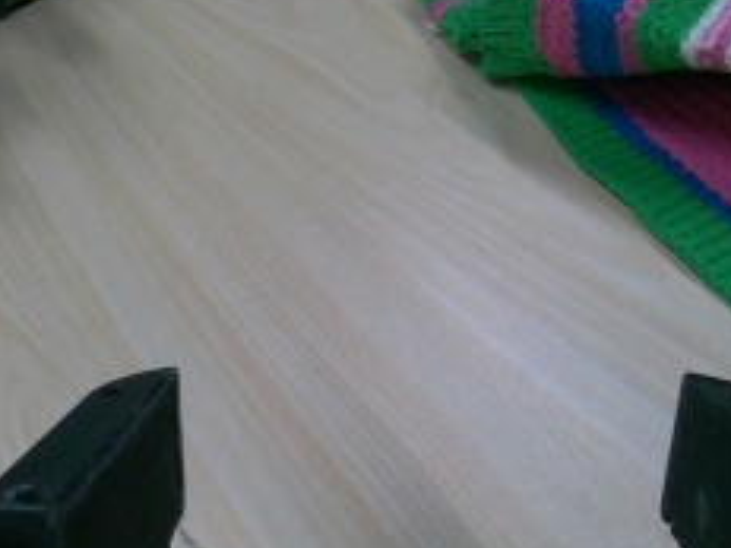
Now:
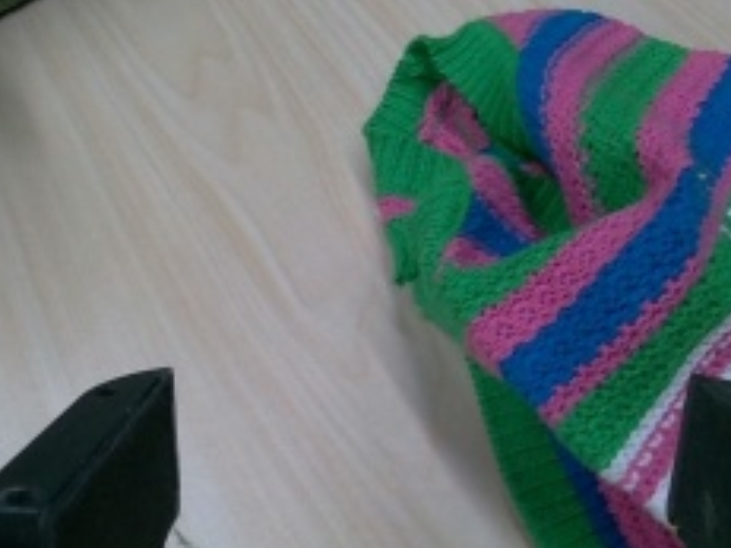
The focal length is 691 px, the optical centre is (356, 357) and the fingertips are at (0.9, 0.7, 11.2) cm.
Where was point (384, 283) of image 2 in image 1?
[443, 72]
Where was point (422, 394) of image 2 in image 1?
[495, 134]
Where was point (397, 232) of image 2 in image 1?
[451, 18]
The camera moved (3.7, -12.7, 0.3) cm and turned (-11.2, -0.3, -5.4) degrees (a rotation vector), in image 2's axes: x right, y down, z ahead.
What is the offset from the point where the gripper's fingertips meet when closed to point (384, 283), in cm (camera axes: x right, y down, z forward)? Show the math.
In image 1: (443, 72)
Lens distortion: small
Without the rotation = (443, 72) rotated by (11.2, 0.3, 5.4) degrees = (493, -91)
Parallax in y = -91 - 283 = -374 px
Pixels from centre = -91 - 357 = -448 px
Depth = (focal length × move down - pixels from centre × move ahead) / parallax = (691 × (-12.7) - (-448) × 0.3) / (-374) = (-8775.7 - (-134.4)) / (-374) = -8641.3 / (-374) = 23.1 cm
Right of the camera = (x - centre x) × depth / focal length = (384 - 356) × 23.1 / 691 = 0.9 cm
Down from the camera = (y - centre y) × depth / focal length = (283 - 357) × 23.1 / 691 = -2.5 cm
From the fingertips = (right, down, depth) - fingertips = (0.9, -2.5, 23.1) - (0.9, 0.7, 11.2) = (0.0, -3.2, 11.9) cm
Between the fingers? no
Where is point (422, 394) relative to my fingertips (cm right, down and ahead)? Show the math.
In image 1: (495, 134)
Lens distortion: small
Without the rotation = (495, 134) rotated by (11.2, 0.3, 5.4) degrees = (540, -11)
Parallax in y = -11 - 394 = -405 px
Pixels from centre = -11 - 357 = -368 px
Depth = (focal length × move down - pixels from centre × move ahead) / parallax = (691 × (-12.7) - (-368) × 0.3) / (-405) = (-8775.7 - (-110.4)) / (-405) = -8665.3 / (-405) = 21.4 cm
Right of the camera = (x - centre x) × depth / focal length = (422 - 356) × 21.4 / 691 = 2.0 cm
Down from the camera = (y - centre y) × depth / focal length = (394 - 357) × 21.4 / 691 = 1.1 cm
From the fingertips = (right, down, depth) - fingertips = (2.0, 1.1, 21.4) - (0.9, 0.7, 11.2) = (1.1, 0.4, 10.2) cm
Between the fingers? no
